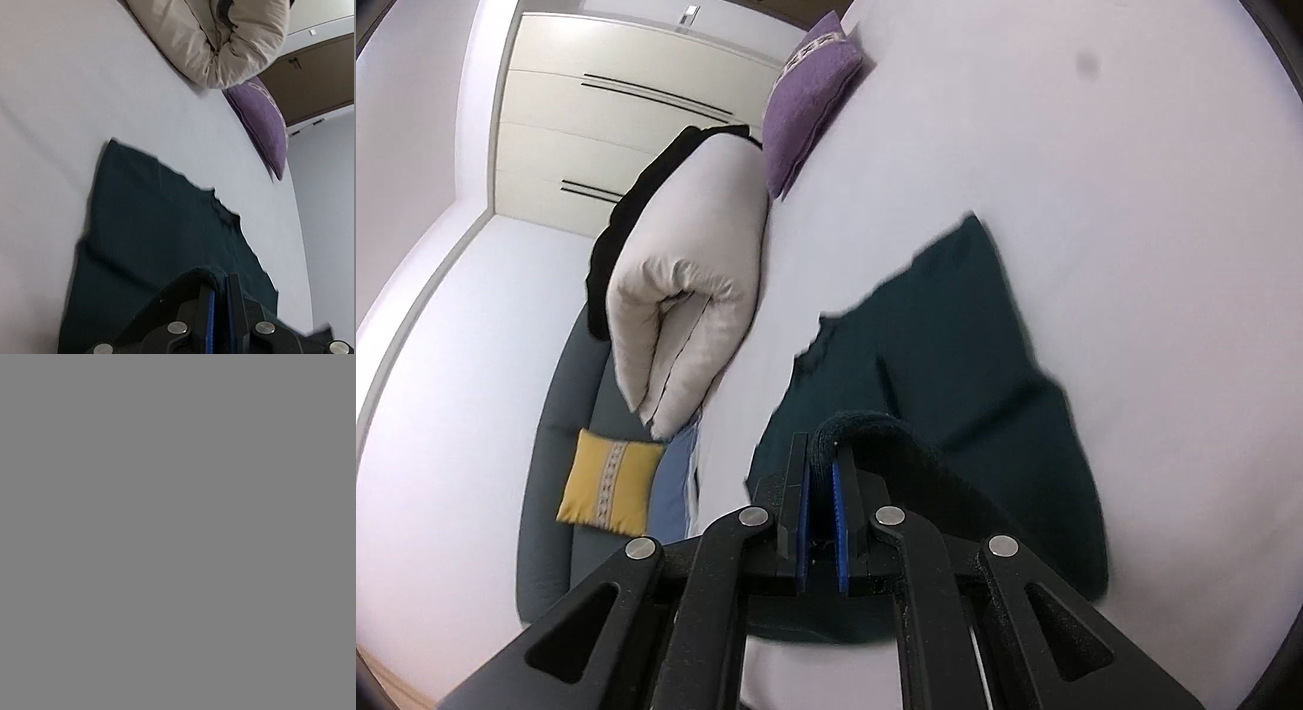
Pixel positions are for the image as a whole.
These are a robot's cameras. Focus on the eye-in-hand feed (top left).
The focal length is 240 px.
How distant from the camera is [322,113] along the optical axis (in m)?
2.409

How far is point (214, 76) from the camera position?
562mm

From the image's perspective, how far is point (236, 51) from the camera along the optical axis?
53.0cm

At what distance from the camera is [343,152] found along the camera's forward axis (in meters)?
1.967

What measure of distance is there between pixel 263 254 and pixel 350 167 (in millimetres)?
1850

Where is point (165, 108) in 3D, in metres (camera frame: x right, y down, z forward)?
(-0.025, -0.135, 0.464)

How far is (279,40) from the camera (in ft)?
1.616

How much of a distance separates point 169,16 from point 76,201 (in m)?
0.483

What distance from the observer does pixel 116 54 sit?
39.6 centimetres

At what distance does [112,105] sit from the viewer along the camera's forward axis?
34.1cm

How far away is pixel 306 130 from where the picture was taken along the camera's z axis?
247.4cm

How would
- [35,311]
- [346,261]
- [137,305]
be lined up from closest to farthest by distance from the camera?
[35,311] < [137,305] < [346,261]

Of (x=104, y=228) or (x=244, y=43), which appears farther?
(x=244, y=43)

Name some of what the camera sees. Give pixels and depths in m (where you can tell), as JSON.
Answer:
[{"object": "beige rolled duvet", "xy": [202, 10], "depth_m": 0.523}, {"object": "dark teal garment", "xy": [155, 228], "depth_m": 0.301}, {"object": "purple cushion", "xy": [263, 121], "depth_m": 0.866}, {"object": "white bed", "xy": [1, 121]}]

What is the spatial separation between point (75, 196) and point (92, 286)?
0.092 metres

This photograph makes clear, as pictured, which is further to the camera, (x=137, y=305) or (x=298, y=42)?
(x=298, y=42)

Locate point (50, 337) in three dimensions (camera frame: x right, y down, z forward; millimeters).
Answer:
(-113, 124, 148)

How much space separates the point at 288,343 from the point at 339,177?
2.261m
